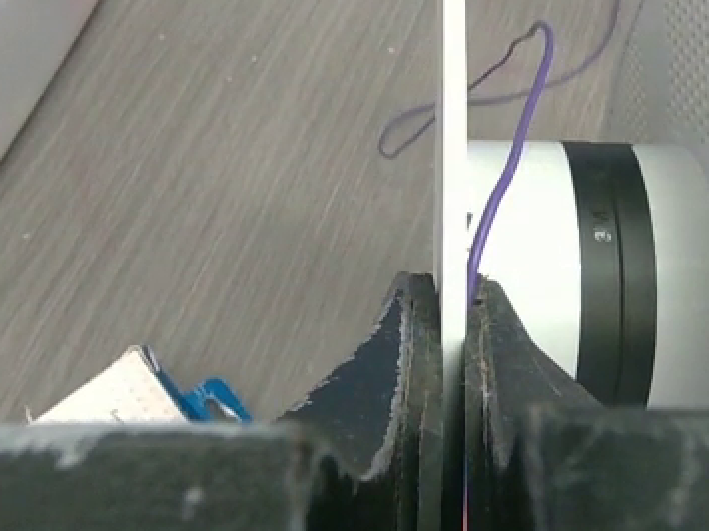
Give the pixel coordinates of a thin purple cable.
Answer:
[512, 164]

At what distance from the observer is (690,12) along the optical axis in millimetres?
177

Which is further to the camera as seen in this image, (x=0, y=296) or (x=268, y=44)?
(x=268, y=44)

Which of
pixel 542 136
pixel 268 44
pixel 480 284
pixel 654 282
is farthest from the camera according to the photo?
pixel 268 44

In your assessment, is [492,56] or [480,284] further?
[492,56]

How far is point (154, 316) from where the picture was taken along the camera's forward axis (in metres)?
0.462

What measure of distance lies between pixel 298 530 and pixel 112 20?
1.811ft

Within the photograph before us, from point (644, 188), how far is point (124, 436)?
0.526 feet

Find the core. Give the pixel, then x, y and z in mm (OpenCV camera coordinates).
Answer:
(626, 254), at (60, -2, 168)

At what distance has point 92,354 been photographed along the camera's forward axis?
1.497ft

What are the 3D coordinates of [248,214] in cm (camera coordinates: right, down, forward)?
(-6.2, -3.1, 48.2)

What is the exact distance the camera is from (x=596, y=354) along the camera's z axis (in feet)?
0.555

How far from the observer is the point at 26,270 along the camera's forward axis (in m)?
0.476

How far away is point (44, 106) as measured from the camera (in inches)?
20.25

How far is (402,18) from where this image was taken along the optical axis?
53.1 cm

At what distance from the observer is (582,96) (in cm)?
50.3

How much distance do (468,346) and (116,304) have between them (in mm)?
388

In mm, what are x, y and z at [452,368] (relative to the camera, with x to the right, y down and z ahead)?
(14, 14, 110)

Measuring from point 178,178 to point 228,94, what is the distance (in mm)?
65
